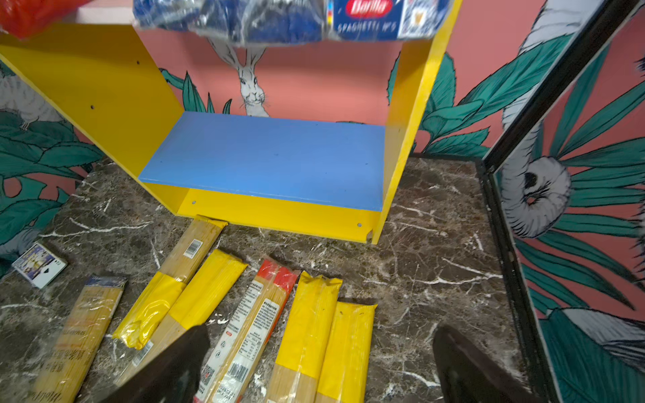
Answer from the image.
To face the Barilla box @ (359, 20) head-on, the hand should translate 2.2 cm to the right and 12.1 cm up.
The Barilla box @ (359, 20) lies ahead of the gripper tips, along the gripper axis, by 10.3 cm.
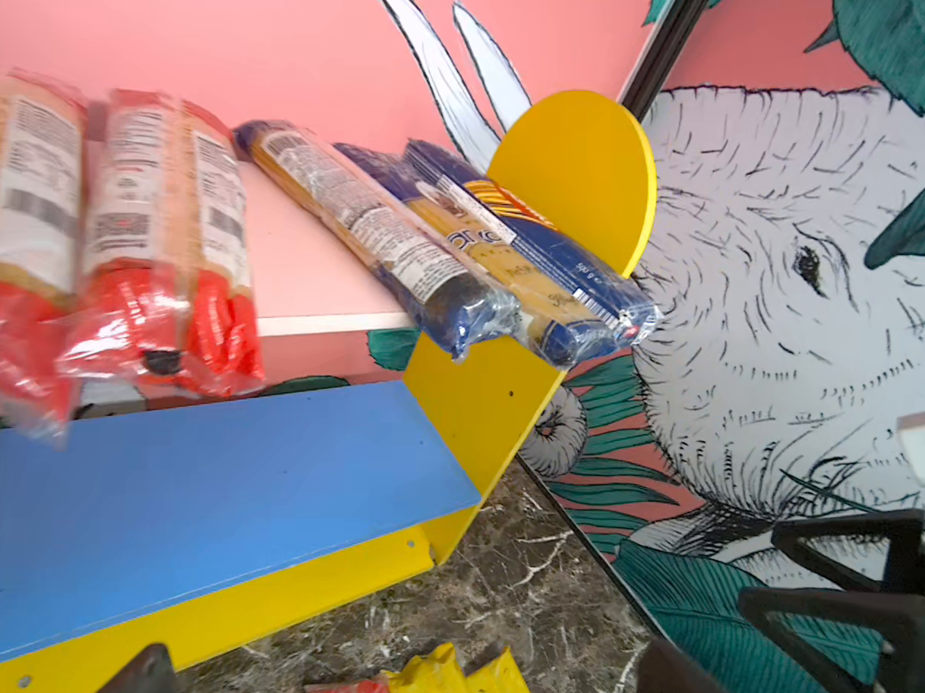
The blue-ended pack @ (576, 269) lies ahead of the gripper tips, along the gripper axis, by 31.7 cm.
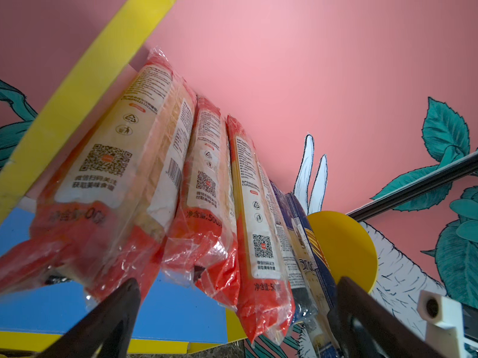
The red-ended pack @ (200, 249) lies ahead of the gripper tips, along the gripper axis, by 4.3 cm.
